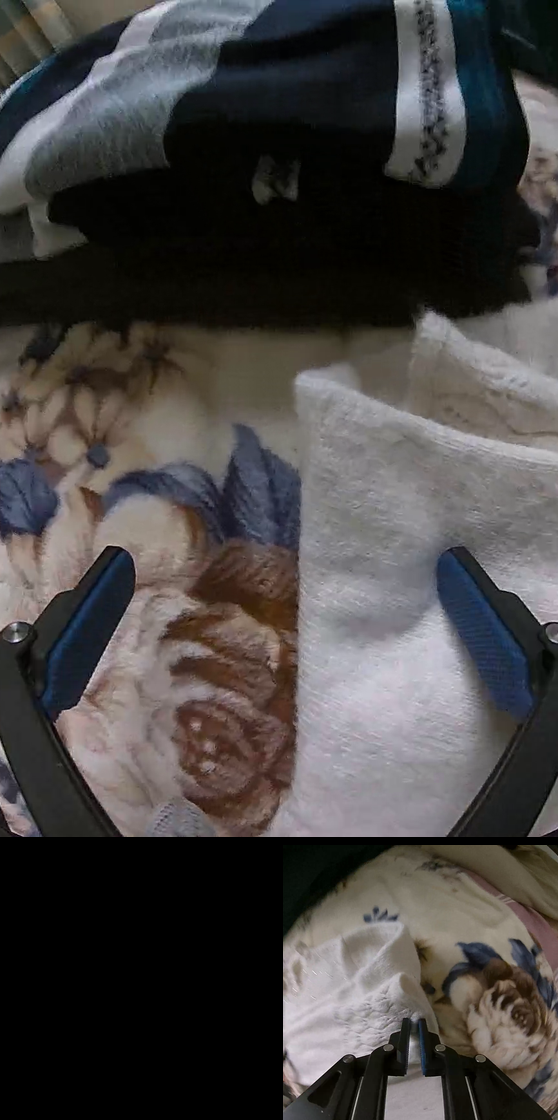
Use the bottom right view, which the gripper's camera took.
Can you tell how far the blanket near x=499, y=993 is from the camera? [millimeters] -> 144mm
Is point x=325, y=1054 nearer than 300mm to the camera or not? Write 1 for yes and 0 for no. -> 1
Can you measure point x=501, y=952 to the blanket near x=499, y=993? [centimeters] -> 5.6cm
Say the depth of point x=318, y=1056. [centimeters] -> 15.6cm
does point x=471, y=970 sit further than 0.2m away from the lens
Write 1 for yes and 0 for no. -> 0
